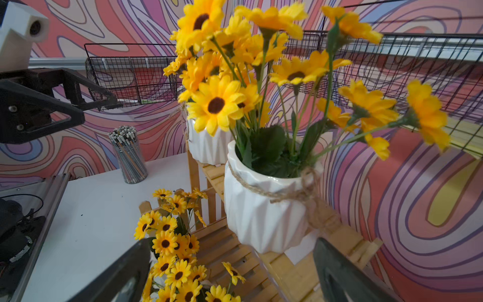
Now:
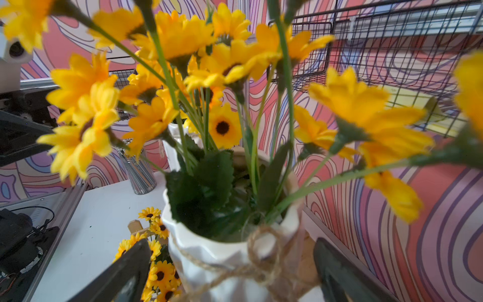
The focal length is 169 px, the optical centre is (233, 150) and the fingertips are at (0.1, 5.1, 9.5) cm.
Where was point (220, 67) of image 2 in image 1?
[286, 72]
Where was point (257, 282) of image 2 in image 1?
[301, 202]
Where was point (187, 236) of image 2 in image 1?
[260, 176]
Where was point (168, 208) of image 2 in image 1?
[240, 162]
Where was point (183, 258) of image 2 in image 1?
[250, 193]
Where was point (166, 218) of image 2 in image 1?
[242, 171]
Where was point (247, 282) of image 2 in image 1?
[295, 206]
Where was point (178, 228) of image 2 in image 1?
[252, 172]
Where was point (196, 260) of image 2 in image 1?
[263, 191]
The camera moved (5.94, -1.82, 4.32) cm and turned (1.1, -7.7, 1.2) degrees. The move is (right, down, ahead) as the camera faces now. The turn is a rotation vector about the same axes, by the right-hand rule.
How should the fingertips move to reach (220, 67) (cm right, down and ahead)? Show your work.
In image 1: (286, 72)
Lens distortion: small
With the camera's turn undone = (286, 72) rotated by (-1.1, 7.7, -1.2) degrees = (310, 71)
Shift in x = 310 - 220 = 90 px
Pixels from centre = 310 - 233 = 77 px
Depth = (focal length × move right - pixels from centre × move ahead) / shift = (169 × 5.94 - 77 × 4.32) / 90 = (1003.86 - 332.64) / 90 = 671.22 / 90 = 7.5 cm
Right of the camera ≈ -0.6 cm
Down from the camera ≈ -3.4 cm
From the fingertips = (right, down, depth) - fingertips = (-0.6, -3.4, 7.5) - (0.1, 5.1, 9.5) = (-0.7, -8.5, -2.0) cm
Between the fingers? no
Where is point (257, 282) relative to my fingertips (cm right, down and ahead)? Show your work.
In image 1: (301, 202)
Lens distortion: small
With the camera's turn undone = (301, 202) rotated by (-1.1, 7.7, -1.2) degrees = (331, 207)
Shift in y = 207 - 282 = -75 px
Pixels from centre = 207 - 150 = 57 px
Depth = (focal length × move down - pixels from centre × move ahead) / shift = (169 × (-1.82) - 57 × 4.32) / (-75) = (-307.58 - 246.24) / (-75) = -553.82 / (-75) = 7.4 cm
Right of the camera ≈ 1.1 cm
Down from the camera ≈ 5.4 cm
From the fingertips = (right, down, depth) - fingertips = (1.1, 5.4, 7.4) - (0.1, 5.1, 9.5) = (1.0, 0.3, -2.1) cm
Between the fingers? yes
